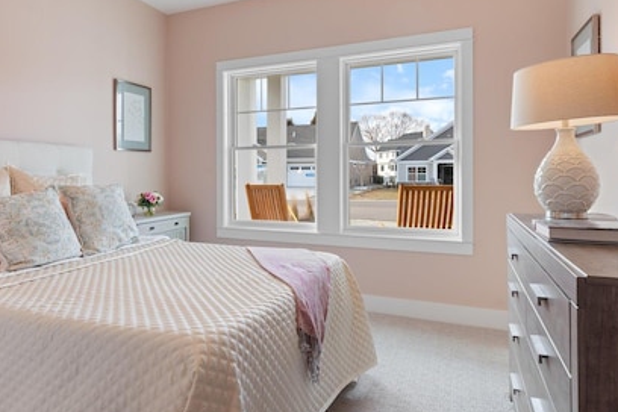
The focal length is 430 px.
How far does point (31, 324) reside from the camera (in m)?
1.31

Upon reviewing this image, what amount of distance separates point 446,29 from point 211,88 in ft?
7.15

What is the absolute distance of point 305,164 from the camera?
4.06 meters

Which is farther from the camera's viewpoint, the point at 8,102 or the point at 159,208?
the point at 159,208

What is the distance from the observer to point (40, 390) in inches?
50.1

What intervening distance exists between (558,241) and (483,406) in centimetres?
135

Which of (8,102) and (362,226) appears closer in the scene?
(8,102)

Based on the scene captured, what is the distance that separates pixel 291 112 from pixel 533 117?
2.59 metres

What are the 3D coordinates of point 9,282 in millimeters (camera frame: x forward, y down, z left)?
(1688, 324, 1263)

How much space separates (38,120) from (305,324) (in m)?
2.54

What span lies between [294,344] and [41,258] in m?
1.30

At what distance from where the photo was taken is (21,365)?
1.30 meters

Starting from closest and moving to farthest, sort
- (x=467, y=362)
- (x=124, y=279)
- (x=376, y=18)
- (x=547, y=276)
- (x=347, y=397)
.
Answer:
(x=547, y=276)
(x=124, y=279)
(x=347, y=397)
(x=467, y=362)
(x=376, y=18)

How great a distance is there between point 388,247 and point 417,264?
25cm

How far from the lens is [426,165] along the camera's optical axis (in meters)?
3.74

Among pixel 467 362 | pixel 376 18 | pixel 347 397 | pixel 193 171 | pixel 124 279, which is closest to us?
pixel 124 279

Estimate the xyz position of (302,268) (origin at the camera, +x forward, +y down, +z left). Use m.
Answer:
(2.12, 0.30, 0.05)

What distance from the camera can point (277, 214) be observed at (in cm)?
421

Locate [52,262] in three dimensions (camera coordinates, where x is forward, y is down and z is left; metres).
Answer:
(2.03, 0.29, 1.29)

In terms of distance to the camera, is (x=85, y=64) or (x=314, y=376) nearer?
(x=314, y=376)

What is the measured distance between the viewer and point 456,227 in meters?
3.66

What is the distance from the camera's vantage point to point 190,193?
14.2ft

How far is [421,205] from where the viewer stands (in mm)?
3766
